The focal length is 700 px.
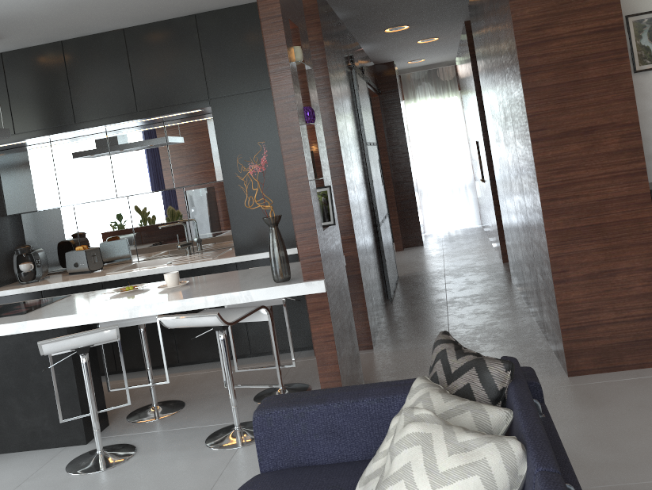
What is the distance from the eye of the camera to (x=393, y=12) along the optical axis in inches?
237

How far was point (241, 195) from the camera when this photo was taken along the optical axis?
510cm

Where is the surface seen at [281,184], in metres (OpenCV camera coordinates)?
(-0.32, -0.44, 5.03)

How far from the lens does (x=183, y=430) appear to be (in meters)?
4.00

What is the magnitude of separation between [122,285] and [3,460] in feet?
5.23

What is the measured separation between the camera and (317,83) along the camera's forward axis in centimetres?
475

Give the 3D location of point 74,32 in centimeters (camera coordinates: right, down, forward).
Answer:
(-182, -153, 495)

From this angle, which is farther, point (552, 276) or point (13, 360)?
point (13, 360)

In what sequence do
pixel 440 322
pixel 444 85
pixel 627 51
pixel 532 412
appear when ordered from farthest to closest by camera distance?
pixel 444 85 → pixel 440 322 → pixel 627 51 → pixel 532 412

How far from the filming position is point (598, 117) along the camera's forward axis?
3568mm

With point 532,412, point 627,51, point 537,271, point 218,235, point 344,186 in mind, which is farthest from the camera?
point 218,235

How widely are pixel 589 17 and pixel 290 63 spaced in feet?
5.16

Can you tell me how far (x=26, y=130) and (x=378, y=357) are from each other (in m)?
3.12

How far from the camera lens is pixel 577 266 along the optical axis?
3695 mm

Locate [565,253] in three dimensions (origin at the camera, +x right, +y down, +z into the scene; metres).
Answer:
(1.26, 0.04, 3.69)

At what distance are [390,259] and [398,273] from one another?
3.10ft

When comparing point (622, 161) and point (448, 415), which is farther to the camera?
point (622, 161)

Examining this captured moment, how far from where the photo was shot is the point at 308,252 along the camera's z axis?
351 centimetres

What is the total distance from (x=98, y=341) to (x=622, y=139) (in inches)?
112

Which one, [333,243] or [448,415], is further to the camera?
[333,243]

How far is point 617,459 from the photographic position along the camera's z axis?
9.25 feet

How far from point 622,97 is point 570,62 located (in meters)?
0.32

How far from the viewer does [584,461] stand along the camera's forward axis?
9.35 feet
